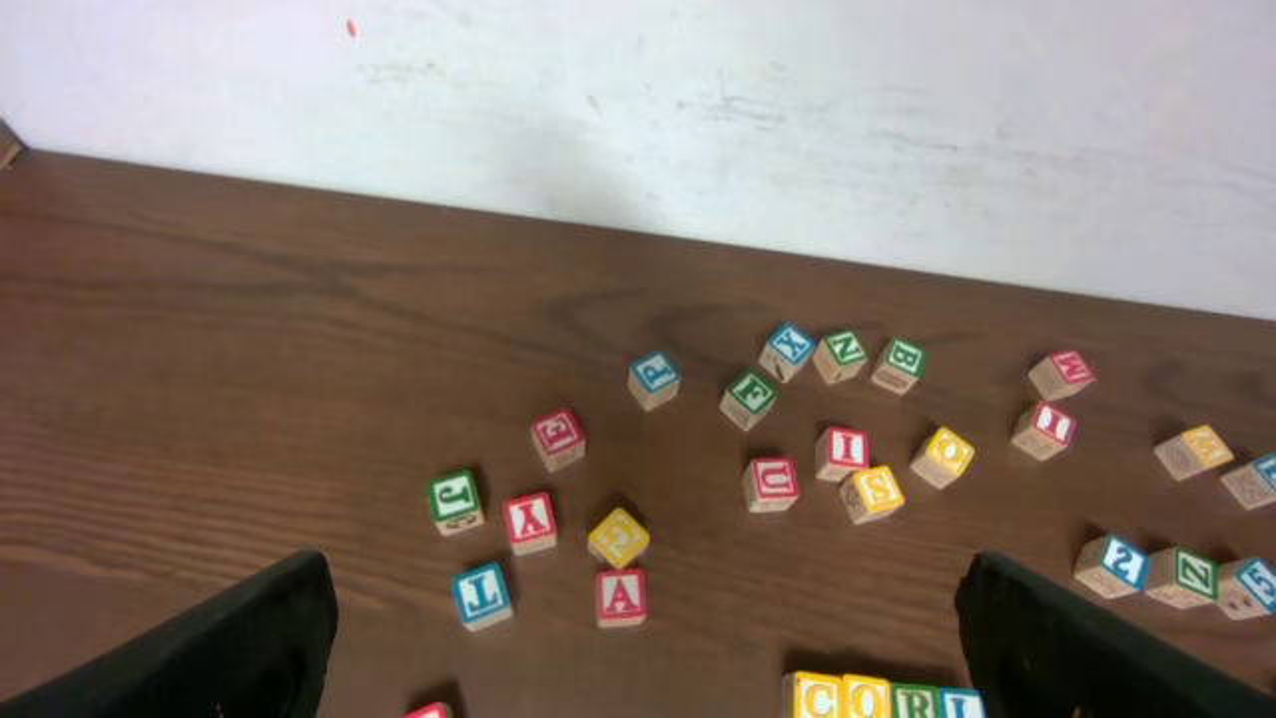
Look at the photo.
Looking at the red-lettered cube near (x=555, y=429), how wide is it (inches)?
~1.4 in.
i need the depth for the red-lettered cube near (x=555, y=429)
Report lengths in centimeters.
~46.3 cm.
